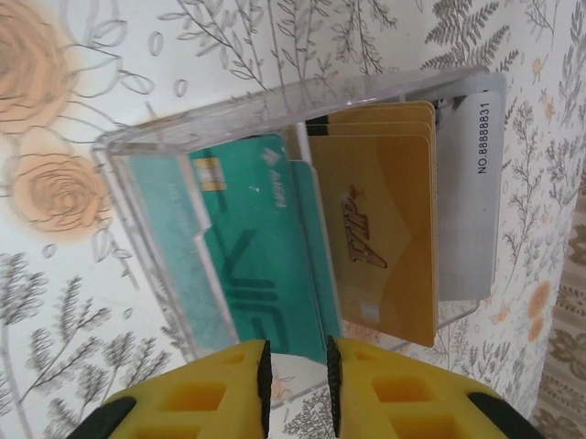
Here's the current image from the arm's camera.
[request] Ranking point 19,168 and point 556,196 by distance from the camera, which comes out farther?
[reply] Point 556,196 lies farther out.
[request] Ranking point 176,166 and point 441,240 by distance from the camera, which comes out farther?
[reply] Point 441,240 lies farther out.
[request] Ranking point 108,104 and point 526,311 by distance from the camera, which comes out farther?
[reply] Point 526,311 lies farther out.
[request] Point 556,196 to point 535,23, how far? [cm]
[reply] approx 15.5 centimeters
[request] Quick one: depth of point 535,23? [cm]
[reply] Depth: 22.4 centimeters.
[request] Length of the straight line joining point 108,104 and point 176,166? [cm]
[reply] Best guess: 4.5 centimeters.
